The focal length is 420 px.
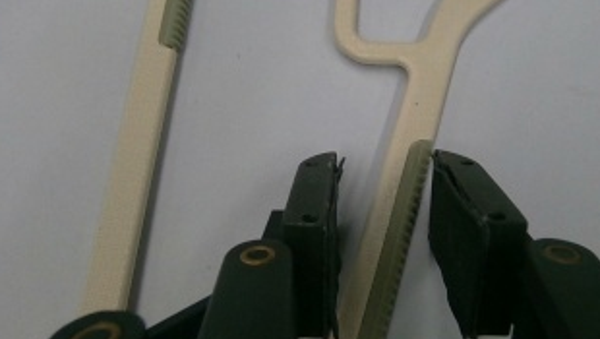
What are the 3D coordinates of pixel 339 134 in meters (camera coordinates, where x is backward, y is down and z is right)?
(-0.116, -0.010, 0.011)

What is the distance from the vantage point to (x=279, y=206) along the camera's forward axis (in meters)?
0.11

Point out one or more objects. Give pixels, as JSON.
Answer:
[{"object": "hanger", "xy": [436, 39]}]

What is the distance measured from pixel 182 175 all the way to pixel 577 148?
4.23 inches

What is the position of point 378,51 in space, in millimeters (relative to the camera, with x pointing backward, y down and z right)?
(-118, -34, 22)

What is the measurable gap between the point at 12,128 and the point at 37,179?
0.060ft

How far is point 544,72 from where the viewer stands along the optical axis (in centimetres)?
11.1

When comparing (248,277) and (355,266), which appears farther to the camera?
(355,266)

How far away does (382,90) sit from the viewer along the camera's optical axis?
117 mm

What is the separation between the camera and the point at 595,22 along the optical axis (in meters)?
0.11

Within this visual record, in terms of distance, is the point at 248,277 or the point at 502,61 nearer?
the point at 248,277

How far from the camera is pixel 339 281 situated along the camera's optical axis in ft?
0.35

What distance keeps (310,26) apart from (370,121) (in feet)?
0.11

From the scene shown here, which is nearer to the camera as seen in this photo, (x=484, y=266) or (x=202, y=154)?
(x=484, y=266)

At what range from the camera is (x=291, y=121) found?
119 mm

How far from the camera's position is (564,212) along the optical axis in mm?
102

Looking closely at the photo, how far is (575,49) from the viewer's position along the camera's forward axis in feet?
0.36

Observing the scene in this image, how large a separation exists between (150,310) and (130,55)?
0.07 meters
